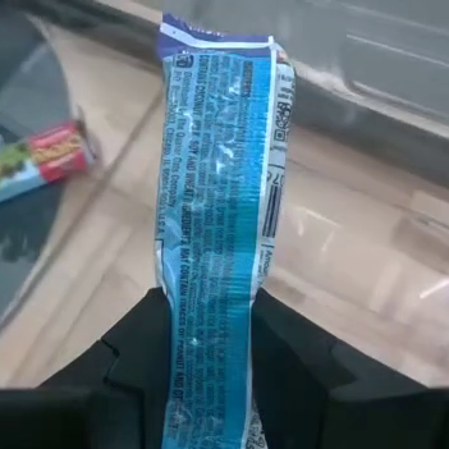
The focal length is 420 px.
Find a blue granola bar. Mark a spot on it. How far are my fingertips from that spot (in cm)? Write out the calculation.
Where the fingertips would meet: pixel (204, 304), depth ≈ 10.9 cm
Blue granola bar: pixel (216, 179), depth ≈ 9.3 cm
Ahead = object depth − fingertip depth = 9.3 − 10.9 = -1.6 cm
Right of the fingertips ≈ 0.1 cm
Down from the fingertips ≈ -3.0 cm
Distance = √(ahead² + right² + down²) = √((-1.6)² + 0.1² + (-3.0)²) = 3.4 cm
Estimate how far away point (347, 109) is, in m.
0.254
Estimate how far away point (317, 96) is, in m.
0.259
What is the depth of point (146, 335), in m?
0.076
